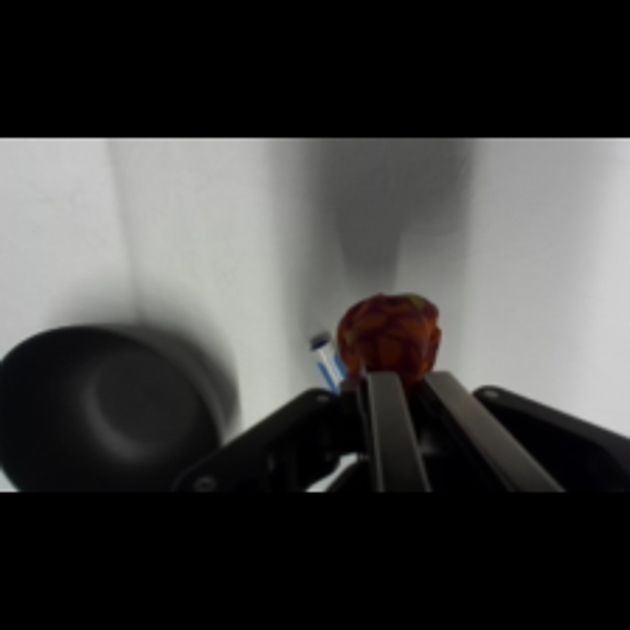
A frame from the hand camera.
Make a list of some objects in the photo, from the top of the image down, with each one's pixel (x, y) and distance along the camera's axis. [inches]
white blue marker: [330, 367]; 10.6 in
black bowl: [80, 409]; 11.6 in

